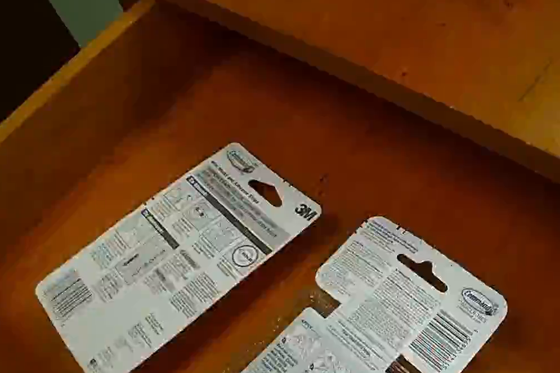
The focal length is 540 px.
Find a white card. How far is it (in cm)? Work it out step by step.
Pixel: (149, 276)
Edges: (65, 343), (275, 174)
Size in pixels = √((275 − 65)² + (343 − 174)²) = 270 px
Physical size ≈ 17.1 cm
Depth = focal length × physical size ÷ size in pixels = 540 × 17.1 ÷ 270 = 34.2 cm
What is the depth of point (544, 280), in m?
0.32
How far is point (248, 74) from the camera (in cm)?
43.4
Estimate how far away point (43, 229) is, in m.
0.40
